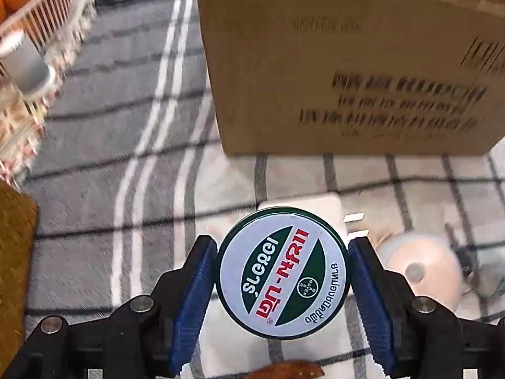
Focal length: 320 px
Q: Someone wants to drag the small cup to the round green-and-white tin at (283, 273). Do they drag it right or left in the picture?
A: right
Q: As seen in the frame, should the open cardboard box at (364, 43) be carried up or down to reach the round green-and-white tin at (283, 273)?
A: down
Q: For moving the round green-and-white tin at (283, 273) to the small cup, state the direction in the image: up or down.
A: up
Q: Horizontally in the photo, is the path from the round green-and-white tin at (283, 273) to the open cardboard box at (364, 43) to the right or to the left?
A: right
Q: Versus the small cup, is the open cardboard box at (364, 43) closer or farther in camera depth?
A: closer
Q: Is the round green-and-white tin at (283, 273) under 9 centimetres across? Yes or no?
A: Yes.
